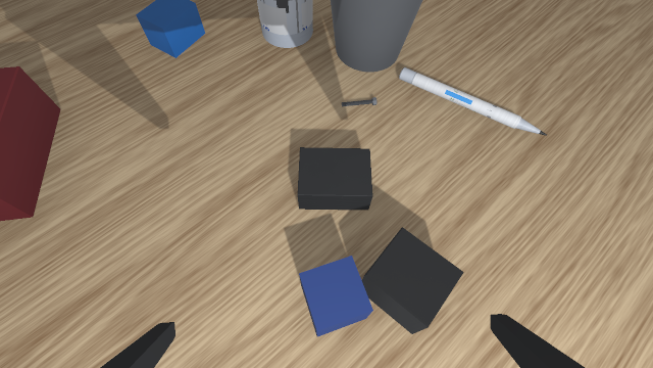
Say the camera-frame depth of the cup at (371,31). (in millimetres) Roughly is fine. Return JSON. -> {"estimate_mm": 286}
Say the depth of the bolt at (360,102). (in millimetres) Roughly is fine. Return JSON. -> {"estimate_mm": 310}
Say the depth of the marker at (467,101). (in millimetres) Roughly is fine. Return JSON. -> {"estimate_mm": 307}
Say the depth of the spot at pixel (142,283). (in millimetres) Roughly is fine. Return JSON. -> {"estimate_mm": 237}
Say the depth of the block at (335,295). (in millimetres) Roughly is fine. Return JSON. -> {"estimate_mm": 204}
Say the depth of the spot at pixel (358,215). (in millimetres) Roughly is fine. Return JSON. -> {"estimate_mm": 264}
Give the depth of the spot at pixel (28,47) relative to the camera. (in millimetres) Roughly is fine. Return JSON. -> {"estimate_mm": 339}
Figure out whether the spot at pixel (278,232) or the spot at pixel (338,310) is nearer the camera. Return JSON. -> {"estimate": "spot at pixel (338,310)"}
